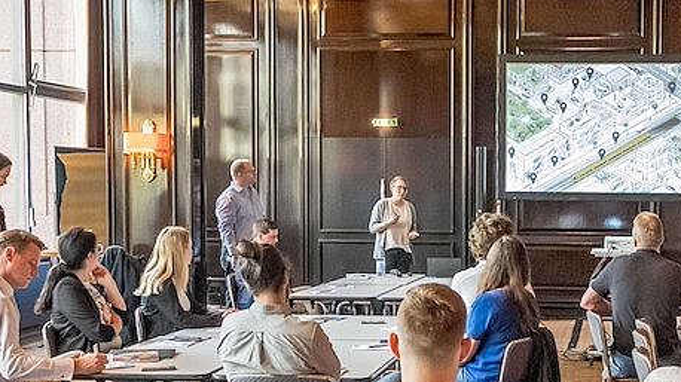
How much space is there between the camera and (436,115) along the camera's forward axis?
12888mm

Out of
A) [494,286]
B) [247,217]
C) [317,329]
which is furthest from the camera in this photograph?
[247,217]

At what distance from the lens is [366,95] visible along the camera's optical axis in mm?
13025

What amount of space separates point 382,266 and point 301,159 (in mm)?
2228

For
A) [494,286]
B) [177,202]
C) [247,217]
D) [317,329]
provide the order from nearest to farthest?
[317,329]
[494,286]
[177,202]
[247,217]

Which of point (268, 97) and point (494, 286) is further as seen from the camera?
point (268, 97)

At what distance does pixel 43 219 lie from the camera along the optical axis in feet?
38.6

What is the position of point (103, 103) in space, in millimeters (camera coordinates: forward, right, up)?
(12964, -2518, 927)

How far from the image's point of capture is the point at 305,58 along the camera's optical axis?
13.2m

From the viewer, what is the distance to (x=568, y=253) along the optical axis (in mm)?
12495

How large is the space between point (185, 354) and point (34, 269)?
778 mm

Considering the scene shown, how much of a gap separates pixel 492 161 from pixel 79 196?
4346mm

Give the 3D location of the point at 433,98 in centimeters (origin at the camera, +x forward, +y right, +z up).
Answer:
(1290, 103, 102)

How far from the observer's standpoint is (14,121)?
11430 mm

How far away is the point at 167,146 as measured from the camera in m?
9.55

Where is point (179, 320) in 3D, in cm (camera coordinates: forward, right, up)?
(659, -89, -73)

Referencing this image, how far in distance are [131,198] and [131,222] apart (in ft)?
0.70

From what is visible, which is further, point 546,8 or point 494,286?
point 546,8

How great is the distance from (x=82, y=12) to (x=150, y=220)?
370cm

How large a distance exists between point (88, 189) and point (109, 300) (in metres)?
5.51

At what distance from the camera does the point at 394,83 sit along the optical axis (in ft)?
42.6

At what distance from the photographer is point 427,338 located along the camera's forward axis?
282 centimetres
